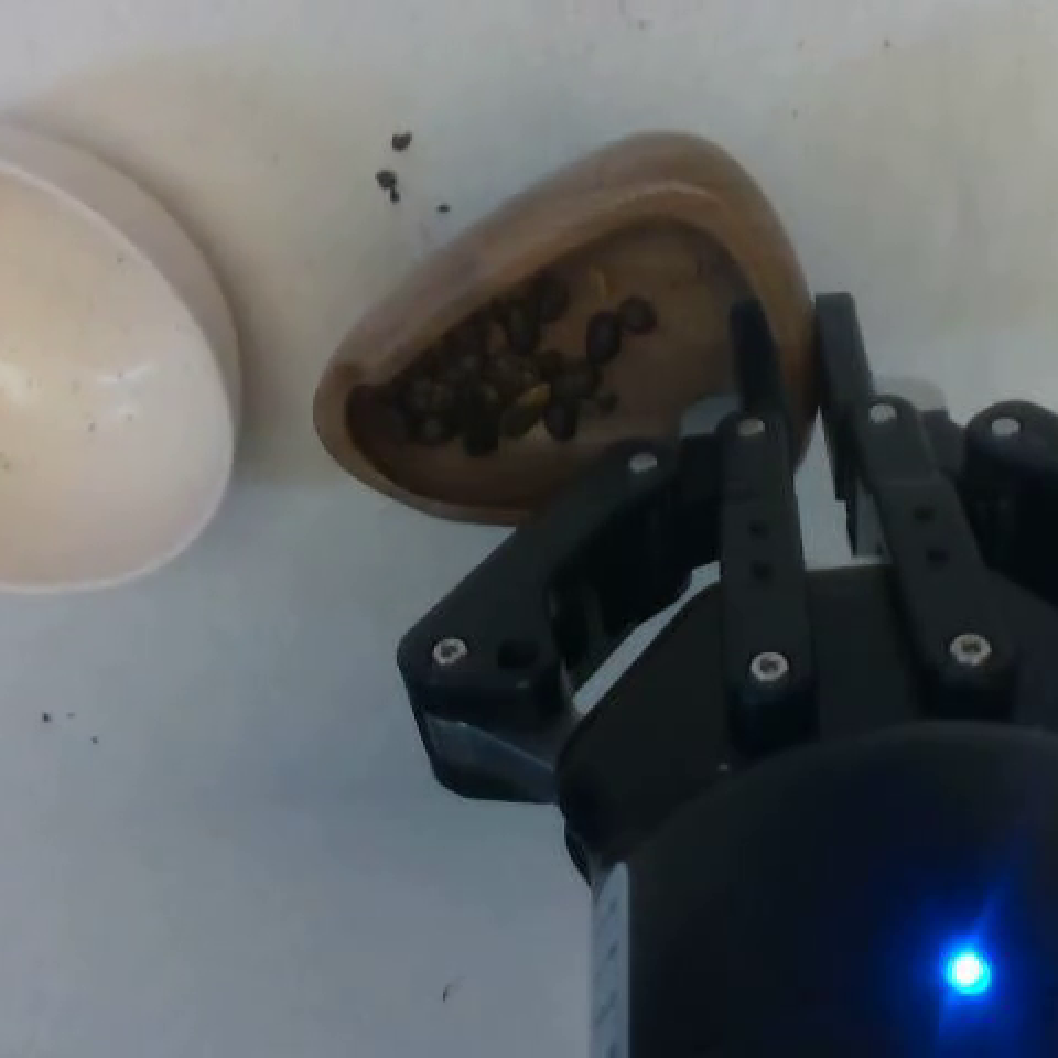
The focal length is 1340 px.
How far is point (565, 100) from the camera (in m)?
0.312
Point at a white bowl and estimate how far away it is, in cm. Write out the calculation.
Location: (76, 329)
Edges: (77, 150), (77, 587)
Size in pixels = 587 - 150 = 437 px
Physical size ≈ 10.6 cm
Depth = focal length × physical size / size in pixels = 1340 × 10.6 / 437 = 32.5 cm
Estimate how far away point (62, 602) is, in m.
0.419
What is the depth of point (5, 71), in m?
0.317
